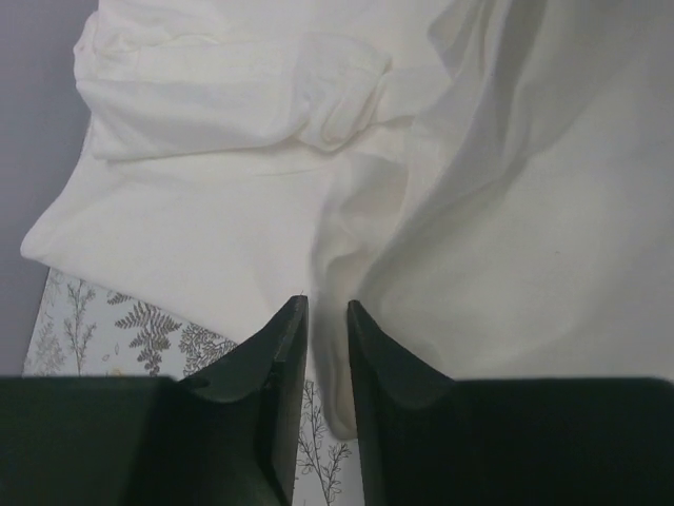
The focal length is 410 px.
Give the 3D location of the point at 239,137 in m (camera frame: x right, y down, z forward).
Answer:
(-0.049, -0.065, 0.226)

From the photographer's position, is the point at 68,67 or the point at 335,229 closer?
the point at 335,229

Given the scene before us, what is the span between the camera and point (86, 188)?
1.023 feet

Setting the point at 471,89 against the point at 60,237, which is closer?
the point at 471,89

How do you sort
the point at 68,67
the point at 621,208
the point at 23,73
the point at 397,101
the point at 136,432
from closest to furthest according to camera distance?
the point at 136,432 → the point at 621,208 → the point at 397,101 → the point at 23,73 → the point at 68,67

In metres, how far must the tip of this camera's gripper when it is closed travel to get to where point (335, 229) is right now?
0.045

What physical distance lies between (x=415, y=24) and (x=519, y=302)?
13.7cm

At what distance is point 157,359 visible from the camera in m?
0.251

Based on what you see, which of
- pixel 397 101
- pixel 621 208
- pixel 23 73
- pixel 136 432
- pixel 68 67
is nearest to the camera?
pixel 136 432

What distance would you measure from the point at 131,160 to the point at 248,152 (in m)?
0.093

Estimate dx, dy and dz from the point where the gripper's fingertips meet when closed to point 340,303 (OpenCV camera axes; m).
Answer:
(0.007, 0.002, 0.029)

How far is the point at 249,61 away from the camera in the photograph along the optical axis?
0.789 ft

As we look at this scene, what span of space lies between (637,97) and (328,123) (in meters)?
0.121

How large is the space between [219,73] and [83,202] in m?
0.152

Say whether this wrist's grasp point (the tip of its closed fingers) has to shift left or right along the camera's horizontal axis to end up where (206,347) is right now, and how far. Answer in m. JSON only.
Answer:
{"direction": "left", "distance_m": 0.068}

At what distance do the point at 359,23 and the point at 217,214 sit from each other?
0.428ft

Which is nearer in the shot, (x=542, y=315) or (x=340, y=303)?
(x=542, y=315)

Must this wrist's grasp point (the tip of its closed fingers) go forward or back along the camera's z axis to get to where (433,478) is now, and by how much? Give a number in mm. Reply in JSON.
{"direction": "back", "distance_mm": 114}

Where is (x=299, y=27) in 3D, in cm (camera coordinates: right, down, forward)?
(-1.7, -13.0, 23.3)

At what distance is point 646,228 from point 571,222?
2.3cm

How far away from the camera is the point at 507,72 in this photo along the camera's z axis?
0.156 meters

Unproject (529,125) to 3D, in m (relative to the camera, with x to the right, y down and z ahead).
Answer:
(0.078, -0.051, 0.160)

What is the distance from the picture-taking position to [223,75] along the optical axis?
0.808ft

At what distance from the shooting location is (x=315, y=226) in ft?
0.666

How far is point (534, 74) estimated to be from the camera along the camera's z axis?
15.6 cm

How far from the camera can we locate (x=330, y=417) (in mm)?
190

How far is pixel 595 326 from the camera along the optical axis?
0.148 meters
